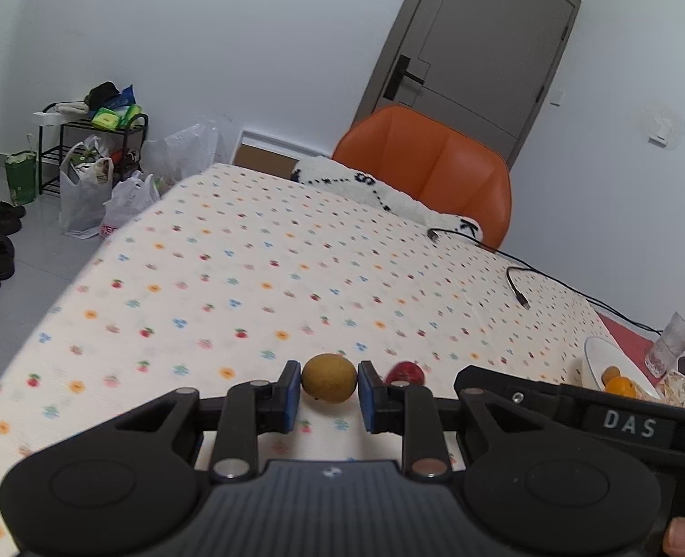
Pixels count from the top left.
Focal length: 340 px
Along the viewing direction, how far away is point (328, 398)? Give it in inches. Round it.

6 in

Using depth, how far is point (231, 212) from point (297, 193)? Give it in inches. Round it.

5 in

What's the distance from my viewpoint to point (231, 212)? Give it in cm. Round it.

31 cm

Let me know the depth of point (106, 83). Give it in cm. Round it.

114 cm

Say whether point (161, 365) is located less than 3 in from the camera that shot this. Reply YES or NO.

NO

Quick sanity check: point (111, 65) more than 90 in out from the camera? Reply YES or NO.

NO

